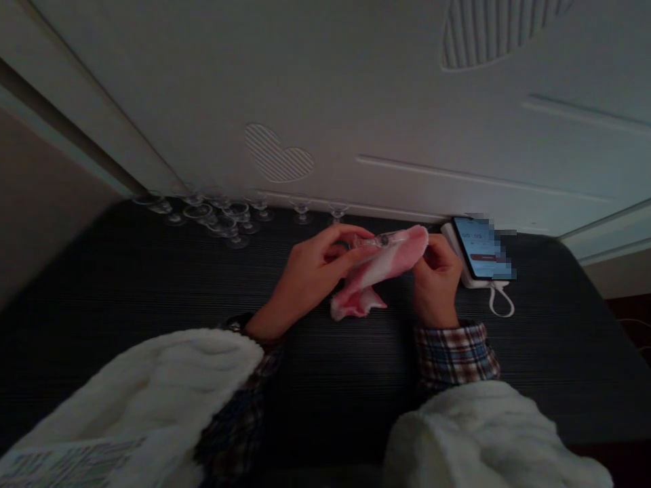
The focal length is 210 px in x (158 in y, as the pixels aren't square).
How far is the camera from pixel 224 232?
0.306 meters

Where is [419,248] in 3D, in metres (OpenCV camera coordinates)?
(0.091, 0.005, 0.195)

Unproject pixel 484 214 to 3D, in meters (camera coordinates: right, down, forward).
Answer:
(0.266, -0.066, 0.318)

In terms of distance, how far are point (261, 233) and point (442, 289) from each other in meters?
0.271

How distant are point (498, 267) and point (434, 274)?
6.29 inches

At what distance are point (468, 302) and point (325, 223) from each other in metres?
0.278

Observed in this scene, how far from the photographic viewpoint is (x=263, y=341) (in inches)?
7.58

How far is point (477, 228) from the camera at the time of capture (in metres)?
0.316

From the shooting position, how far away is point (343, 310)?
0.236m

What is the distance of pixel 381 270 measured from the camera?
214mm

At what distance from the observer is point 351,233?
214 mm

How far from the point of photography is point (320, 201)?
318 mm

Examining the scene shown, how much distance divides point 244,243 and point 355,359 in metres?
0.260

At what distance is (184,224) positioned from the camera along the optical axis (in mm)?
358

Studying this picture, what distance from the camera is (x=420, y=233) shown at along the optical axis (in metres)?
0.202

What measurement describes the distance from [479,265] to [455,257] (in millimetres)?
117

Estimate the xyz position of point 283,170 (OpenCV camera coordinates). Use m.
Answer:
(-0.053, -0.129, 0.302)
